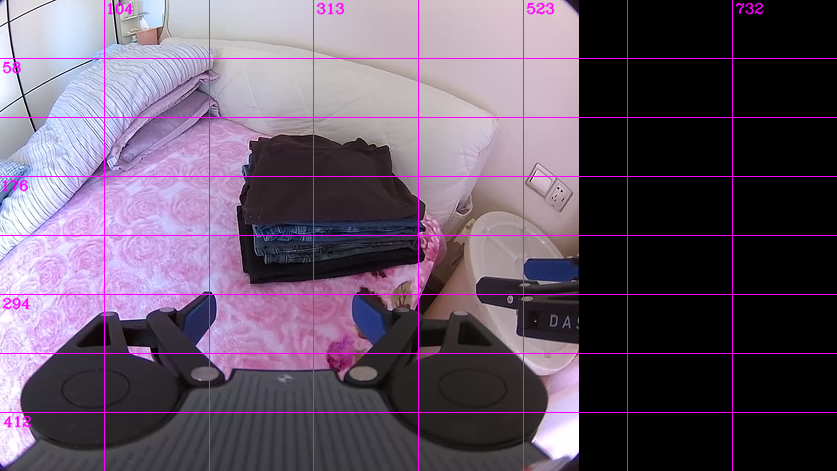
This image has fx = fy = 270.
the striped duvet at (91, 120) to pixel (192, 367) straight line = 33.4 inches
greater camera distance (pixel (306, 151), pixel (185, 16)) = pixel (185, 16)
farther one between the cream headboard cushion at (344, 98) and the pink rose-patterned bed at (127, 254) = the cream headboard cushion
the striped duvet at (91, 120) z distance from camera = 23.6 inches
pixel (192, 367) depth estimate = 2.5 inches
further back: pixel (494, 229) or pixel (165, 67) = pixel (165, 67)
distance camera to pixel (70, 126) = 23.0 inches
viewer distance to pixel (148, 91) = 26.4 inches
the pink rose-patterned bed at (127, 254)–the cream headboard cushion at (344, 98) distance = 26.0 inches
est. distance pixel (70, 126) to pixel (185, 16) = 30.3 inches
